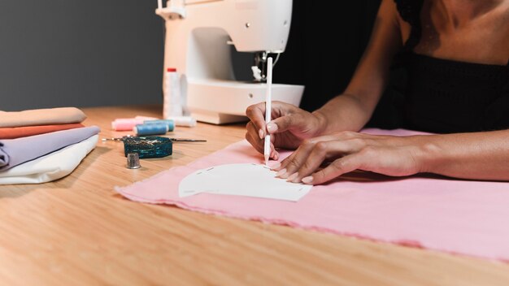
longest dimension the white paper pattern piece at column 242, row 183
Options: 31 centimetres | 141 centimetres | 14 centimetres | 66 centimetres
14 centimetres
